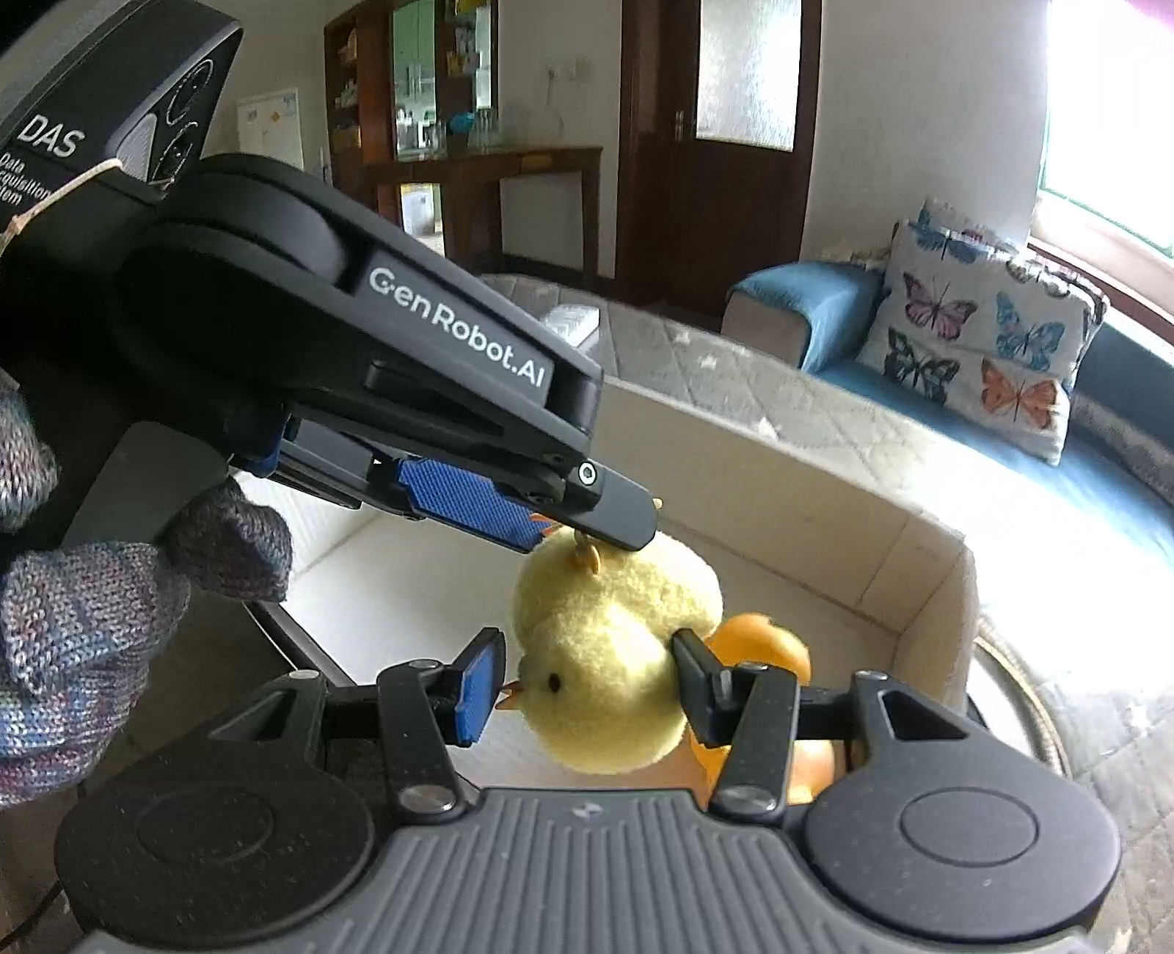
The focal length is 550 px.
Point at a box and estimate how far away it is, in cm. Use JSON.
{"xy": [874, 584], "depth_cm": 22.5}
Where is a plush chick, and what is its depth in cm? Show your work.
Location: (596, 610)
Endpoints: (564, 764), (634, 553)
Span in the image = √((634 - 564)² + (764 - 553)²) = 222 px
Real span ≈ 5.5 cm
Distance = focal length · real span / span in the image = 550 · 5.5 / 222 = 13.6 cm
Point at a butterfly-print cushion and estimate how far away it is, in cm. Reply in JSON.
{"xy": [976, 326], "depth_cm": 106.5}
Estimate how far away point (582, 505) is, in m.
0.131
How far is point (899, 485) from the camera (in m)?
0.328
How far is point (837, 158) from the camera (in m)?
1.407
